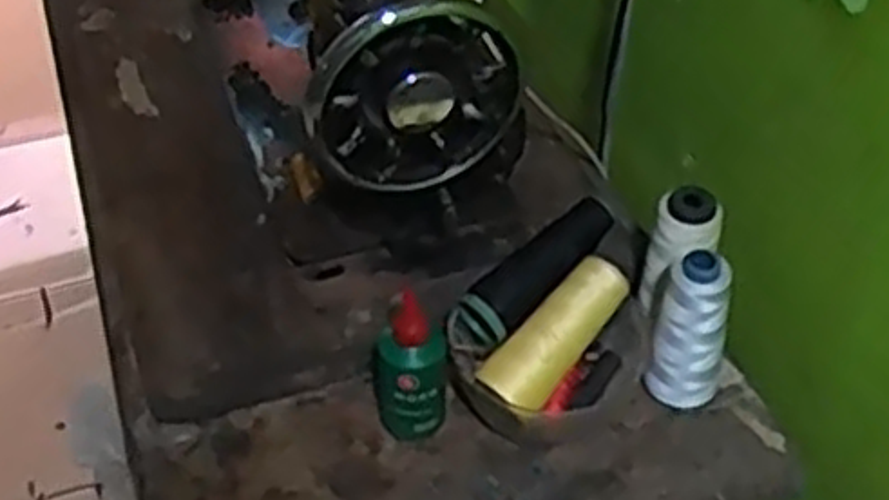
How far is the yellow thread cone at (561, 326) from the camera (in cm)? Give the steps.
Edges: (618, 267), (501, 400)
True size: about 11.1 cm
Size in pixels = sqrt((618 - 501)^2 + (400 - 267)^2) = 177 px
Focal length: about 1150 px
Distance = focal length * true size / size in pixels = 1150 * 11.1 / 177 = 72.1 cm
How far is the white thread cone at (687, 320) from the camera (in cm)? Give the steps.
Edges: (699, 248), (678, 410)
True size: about 10.0 cm
Size in pixels = sqrt((699 - 678)^2 + (410 - 248)^2) = 163 px
Distance = focal length * true size / size in pixels = 1150 * 10.0 / 163 = 70.6 cm
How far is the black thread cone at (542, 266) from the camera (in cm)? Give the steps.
Edges: (453, 346), (603, 204)
True size: about 13.1 cm
Size in pixels = sqrt((603 - 453)^2 + (346 - 204)^2) = 207 px
Distance = focal length * true size / size in pixels = 1150 * 13.1 / 207 = 72.8 cm
